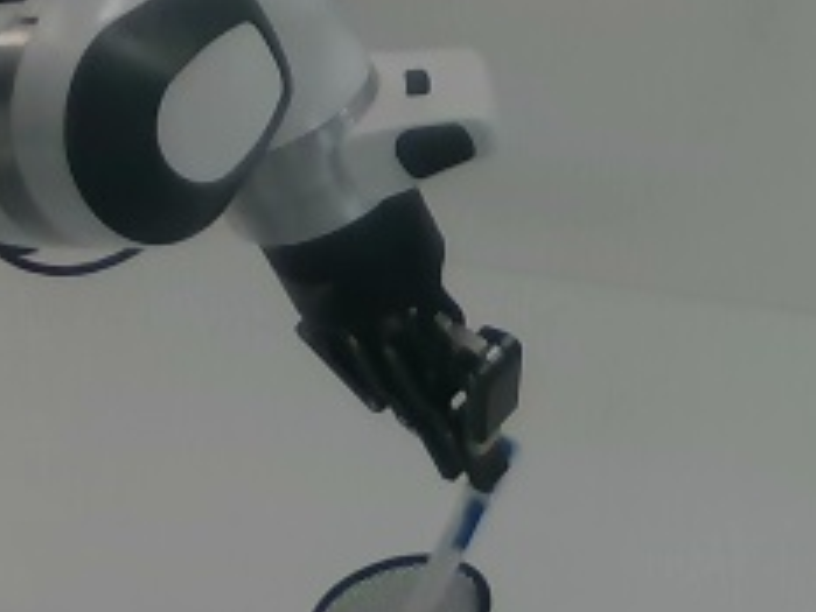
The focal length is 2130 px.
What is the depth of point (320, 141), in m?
0.882
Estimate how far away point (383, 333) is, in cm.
98.1
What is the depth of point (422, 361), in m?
0.979
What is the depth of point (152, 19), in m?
0.790
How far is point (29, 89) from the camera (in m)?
0.777
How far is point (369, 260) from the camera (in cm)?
92.7
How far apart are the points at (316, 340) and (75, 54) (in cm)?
27.4
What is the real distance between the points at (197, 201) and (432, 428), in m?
0.256
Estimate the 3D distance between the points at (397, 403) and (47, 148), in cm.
28.1
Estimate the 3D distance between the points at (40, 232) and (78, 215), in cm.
3.1
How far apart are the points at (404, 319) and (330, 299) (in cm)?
3.8
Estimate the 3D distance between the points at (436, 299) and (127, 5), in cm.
21.6
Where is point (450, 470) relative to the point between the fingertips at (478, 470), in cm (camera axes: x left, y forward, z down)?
1.4, 0.0, 0.0
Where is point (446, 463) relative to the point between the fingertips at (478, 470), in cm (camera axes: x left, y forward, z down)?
1.5, -0.2, -0.4
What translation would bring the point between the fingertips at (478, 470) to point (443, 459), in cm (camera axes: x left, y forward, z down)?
1.7, -0.5, -0.5
